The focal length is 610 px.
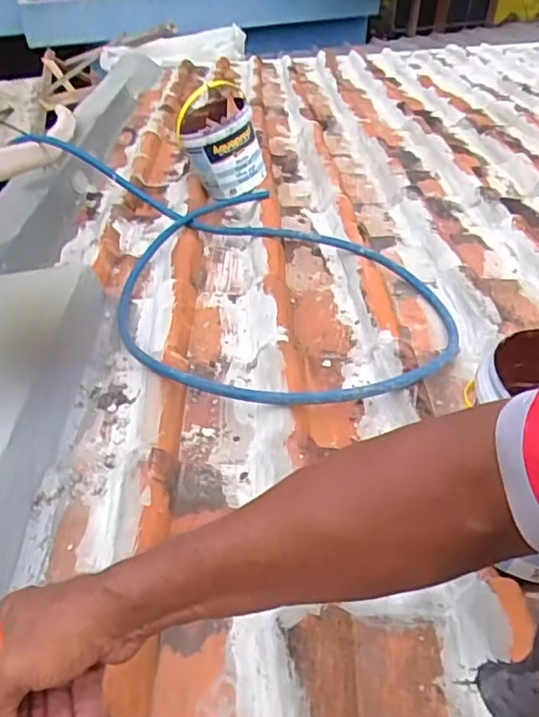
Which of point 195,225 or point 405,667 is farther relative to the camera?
point 195,225

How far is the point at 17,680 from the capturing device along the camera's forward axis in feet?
1.24

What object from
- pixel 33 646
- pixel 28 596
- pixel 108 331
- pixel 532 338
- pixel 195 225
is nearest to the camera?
pixel 33 646

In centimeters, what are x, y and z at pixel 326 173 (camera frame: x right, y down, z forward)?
(16.1, -52.8, 174.8)

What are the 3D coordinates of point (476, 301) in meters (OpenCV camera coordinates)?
(0.363, -0.100, 1.072)

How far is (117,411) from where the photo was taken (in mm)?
908

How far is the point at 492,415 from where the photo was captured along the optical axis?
348mm

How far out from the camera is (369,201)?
159.3 centimetres

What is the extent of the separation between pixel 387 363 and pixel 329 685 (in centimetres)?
51.5

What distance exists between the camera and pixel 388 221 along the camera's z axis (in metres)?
1.48

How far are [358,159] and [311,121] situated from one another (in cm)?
44.3

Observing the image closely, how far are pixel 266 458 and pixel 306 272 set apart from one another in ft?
1.96

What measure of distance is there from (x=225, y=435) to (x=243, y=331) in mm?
270

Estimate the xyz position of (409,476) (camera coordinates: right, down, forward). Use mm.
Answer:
(81, 68, 352)

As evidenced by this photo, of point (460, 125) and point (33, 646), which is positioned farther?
point (460, 125)

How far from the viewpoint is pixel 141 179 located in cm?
178.9

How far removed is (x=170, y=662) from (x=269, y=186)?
1375 mm

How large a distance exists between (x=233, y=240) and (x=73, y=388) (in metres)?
0.60

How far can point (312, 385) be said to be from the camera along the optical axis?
0.92 m

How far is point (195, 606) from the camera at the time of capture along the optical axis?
399 mm

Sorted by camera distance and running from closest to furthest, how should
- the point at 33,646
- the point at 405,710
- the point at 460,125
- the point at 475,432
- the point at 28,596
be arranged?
the point at 475,432 → the point at 33,646 → the point at 28,596 → the point at 405,710 → the point at 460,125

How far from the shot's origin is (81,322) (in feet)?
3.37
